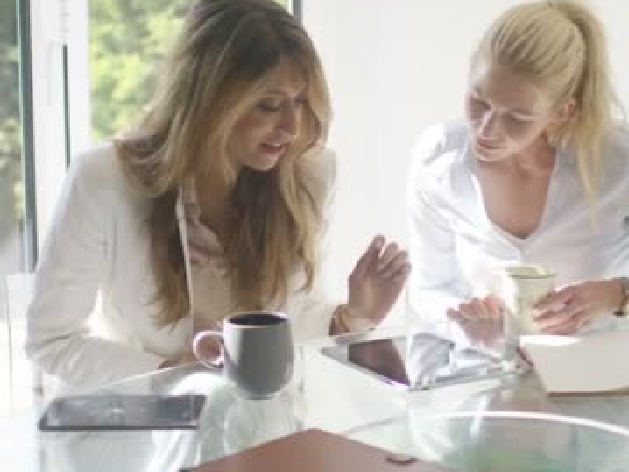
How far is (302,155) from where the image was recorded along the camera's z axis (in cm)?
190

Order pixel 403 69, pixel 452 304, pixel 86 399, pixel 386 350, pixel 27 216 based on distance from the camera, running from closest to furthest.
pixel 86 399, pixel 386 350, pixel 452 304, pixel 27 216, pixel 403 69

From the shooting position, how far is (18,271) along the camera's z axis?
2.72 meters

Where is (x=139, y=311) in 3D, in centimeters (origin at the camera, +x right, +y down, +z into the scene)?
(-29, 12, 175)

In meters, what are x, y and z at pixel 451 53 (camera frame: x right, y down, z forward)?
(0.43, -0.58, 3.31)

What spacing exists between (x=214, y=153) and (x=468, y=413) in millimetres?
683

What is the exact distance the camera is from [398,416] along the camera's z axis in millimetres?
1274

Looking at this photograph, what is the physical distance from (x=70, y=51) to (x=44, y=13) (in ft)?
0.42

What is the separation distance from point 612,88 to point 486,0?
1.22 meters

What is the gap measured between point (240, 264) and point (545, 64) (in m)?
0.66

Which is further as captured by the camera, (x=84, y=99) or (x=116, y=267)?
(x=84, y=99)

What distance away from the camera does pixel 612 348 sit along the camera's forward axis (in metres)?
1.51

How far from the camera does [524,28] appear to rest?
6.20ft

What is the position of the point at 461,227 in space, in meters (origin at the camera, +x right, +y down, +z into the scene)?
(0.30, -0.02, 2.13)

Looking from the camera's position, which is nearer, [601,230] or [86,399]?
[86,399]

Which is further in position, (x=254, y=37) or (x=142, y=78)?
(x=142, y=78)

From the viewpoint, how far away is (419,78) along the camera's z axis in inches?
133

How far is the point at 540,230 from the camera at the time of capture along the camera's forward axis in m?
2.04

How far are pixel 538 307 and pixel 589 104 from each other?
1.97 feet

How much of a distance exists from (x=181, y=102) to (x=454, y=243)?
2.35 feet

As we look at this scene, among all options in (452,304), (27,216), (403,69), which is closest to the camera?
(452,304)

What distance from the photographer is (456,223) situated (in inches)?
84.3

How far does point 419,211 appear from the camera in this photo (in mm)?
2178
